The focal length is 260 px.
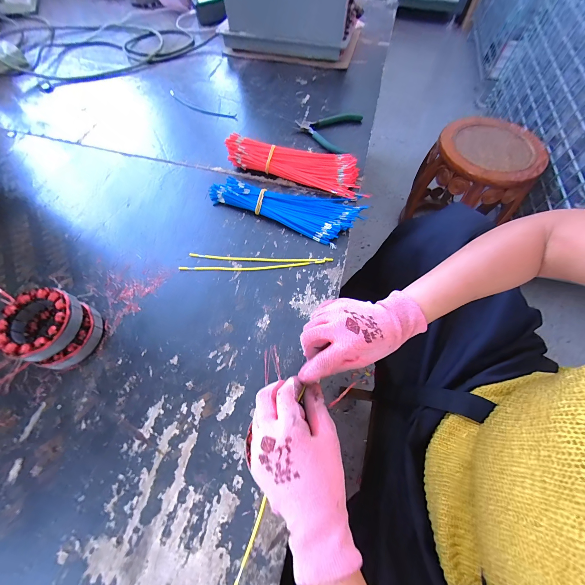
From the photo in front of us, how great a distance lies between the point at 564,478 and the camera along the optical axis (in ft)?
0.638

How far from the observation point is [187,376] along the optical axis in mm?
333

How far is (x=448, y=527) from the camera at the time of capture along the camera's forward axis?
0.949 ft

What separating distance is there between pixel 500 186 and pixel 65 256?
107.4 cm

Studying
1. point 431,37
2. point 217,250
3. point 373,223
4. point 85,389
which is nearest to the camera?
point 85,389

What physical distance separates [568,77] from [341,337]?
3.701 feet

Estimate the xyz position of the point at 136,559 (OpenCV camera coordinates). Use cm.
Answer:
(-15.6, 26.6, 25.4)

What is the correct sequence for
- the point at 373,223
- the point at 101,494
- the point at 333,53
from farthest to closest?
the point at 373,223
the point at 333,53
the point at 101,494

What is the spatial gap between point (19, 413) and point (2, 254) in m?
0.274

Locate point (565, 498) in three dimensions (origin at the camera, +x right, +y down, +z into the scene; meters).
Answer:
(0.201, 0.152, 0.188)

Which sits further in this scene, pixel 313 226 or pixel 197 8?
pixel 197 8

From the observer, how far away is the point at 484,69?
4.476 ft

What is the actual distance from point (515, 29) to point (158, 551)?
2.069 m

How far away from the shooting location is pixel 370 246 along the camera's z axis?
1.076m

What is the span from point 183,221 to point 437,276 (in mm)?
405

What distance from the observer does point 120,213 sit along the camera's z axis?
45.3cm

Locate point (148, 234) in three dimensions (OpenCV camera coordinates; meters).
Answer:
(-0.245, -0.099, 0.434)

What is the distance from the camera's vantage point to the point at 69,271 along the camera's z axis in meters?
0.406

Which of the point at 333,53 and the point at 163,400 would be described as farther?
the point at 333,53

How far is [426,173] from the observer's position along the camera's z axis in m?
0.825

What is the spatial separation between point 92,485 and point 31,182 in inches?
21.70

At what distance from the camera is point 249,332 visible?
1.174 ft

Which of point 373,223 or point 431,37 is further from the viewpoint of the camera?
point 431,37
